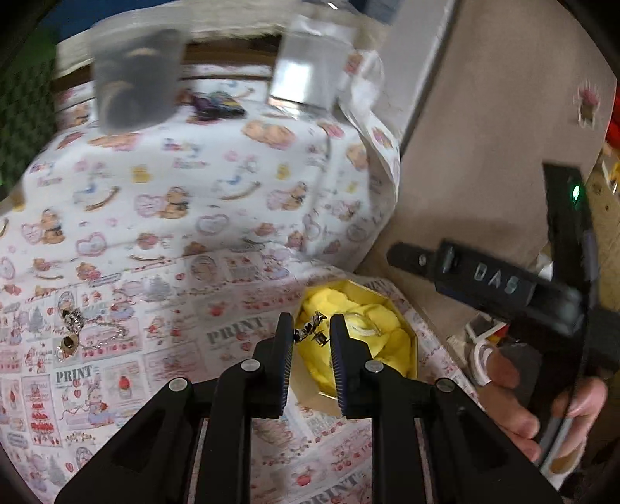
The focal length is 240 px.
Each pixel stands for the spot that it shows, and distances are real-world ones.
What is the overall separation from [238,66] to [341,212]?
23.4 cm

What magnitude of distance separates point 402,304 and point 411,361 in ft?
0.353

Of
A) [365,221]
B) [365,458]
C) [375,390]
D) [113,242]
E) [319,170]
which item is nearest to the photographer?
[375,390]

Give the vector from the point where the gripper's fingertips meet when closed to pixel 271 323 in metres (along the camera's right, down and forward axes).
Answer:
(-0.033, 0.024, 0.081)

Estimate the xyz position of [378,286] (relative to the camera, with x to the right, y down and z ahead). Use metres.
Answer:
(0.089, 0.035, 0.291)

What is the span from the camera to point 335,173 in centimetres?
23.5

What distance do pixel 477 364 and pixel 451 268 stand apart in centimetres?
22.3

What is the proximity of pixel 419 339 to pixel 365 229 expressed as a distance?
0.178m

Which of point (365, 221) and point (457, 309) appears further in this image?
point (365, 221)

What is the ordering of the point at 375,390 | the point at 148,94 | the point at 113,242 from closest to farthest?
1. the point at 375,390
2. the point at 148,94
3. the point at 113,242

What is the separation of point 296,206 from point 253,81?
16.8 centimetres

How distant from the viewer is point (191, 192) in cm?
18.5

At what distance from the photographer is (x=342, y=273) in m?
0.280

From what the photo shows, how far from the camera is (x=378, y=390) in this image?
0.063 meters

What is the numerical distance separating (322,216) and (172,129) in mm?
180

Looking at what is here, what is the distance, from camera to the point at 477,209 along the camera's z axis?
200mm

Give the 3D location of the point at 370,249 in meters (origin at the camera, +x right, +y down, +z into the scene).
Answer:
(0.093, -0.014, 0.350)

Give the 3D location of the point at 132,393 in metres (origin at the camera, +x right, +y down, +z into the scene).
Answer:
(-0.141, 0.108, 0.129)

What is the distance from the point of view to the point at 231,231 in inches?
9.76

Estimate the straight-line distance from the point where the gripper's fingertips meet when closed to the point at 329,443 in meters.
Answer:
0.114

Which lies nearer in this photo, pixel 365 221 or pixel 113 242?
pixel 113 242

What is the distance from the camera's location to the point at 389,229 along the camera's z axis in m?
0.315

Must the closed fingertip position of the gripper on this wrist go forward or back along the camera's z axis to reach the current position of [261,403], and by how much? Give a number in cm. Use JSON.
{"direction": "back", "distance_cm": 6.9}

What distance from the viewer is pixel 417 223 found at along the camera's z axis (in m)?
0.274

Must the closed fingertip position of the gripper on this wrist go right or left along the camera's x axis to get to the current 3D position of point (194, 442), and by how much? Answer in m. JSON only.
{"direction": "left", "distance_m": 0.034}

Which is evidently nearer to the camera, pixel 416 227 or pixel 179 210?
pixel 179 210

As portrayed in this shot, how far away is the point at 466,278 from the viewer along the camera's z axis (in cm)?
9.8
